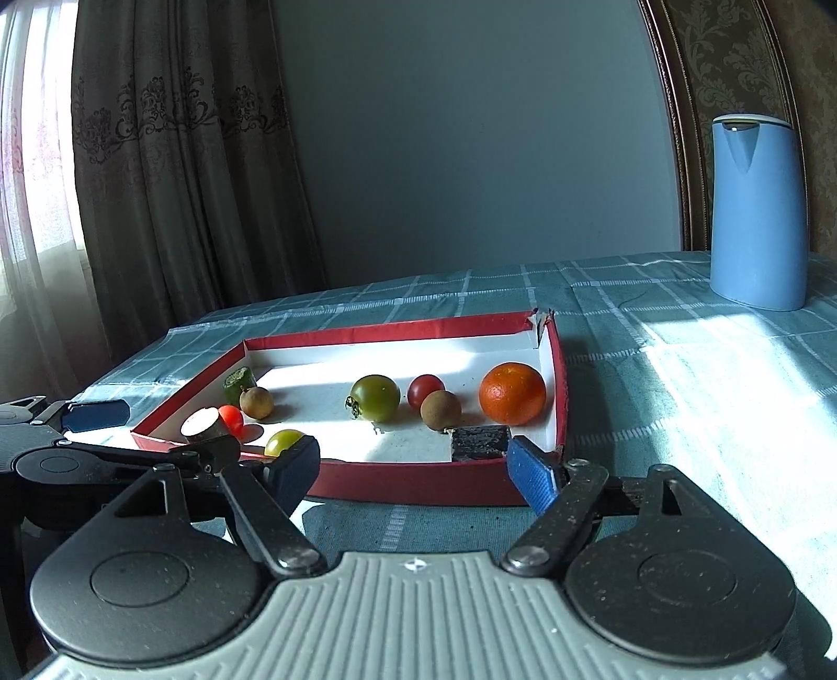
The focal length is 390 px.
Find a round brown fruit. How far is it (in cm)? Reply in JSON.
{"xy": [440, 407], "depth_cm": 24.8}
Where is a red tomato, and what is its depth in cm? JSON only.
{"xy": [425, 383], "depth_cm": 27.7}
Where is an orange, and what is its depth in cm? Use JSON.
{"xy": [512, 391], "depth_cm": 23.8}
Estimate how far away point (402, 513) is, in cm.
19.3
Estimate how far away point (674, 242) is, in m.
0.872
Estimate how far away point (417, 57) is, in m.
0.969
